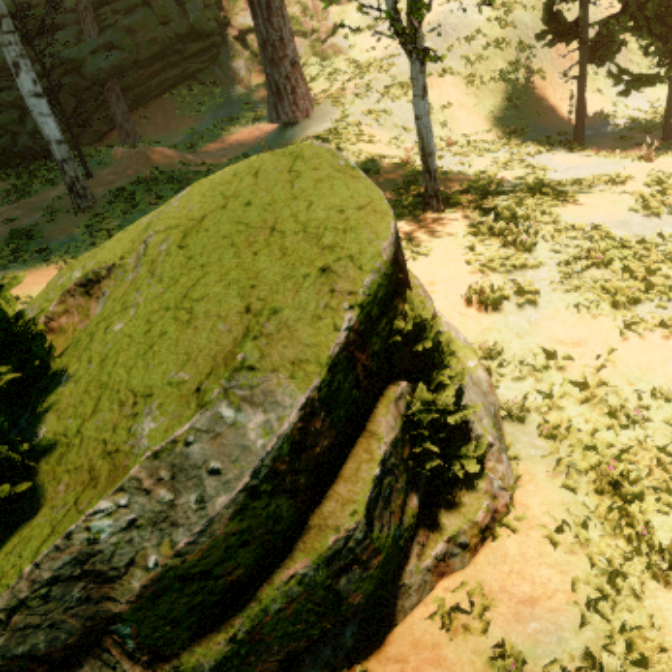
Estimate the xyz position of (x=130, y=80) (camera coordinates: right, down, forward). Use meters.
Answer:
(-10.30, -13.00, 32.98)

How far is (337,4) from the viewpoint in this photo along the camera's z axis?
36.7 meters

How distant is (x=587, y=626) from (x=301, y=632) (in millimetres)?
3565

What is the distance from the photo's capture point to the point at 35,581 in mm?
5264

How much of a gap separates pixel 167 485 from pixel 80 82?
3152 centimetres

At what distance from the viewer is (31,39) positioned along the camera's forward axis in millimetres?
23807

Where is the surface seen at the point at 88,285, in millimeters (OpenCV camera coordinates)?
(-3415, -692, 9027)

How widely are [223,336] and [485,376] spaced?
18.6 ft

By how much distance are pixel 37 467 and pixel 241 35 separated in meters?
34.9

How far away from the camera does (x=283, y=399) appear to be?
5.58m

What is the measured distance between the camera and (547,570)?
7921 millimetres

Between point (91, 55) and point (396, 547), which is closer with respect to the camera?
point (396, 547)

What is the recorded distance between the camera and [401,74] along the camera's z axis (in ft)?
91.5

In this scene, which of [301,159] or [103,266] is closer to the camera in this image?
[301,159]

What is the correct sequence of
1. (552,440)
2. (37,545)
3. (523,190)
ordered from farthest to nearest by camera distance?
(523,190), (552,440), (37,545)

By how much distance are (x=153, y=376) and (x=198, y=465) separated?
1107mm

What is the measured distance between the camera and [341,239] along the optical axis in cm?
646

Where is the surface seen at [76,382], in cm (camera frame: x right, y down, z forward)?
(-266, 49, 669)

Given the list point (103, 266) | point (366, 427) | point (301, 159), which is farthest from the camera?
point (103, 266)

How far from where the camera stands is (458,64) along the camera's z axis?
27.5 meters

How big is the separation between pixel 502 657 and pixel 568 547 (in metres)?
1.82

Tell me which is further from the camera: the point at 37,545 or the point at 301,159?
the point at 301,159

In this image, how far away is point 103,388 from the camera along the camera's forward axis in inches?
248
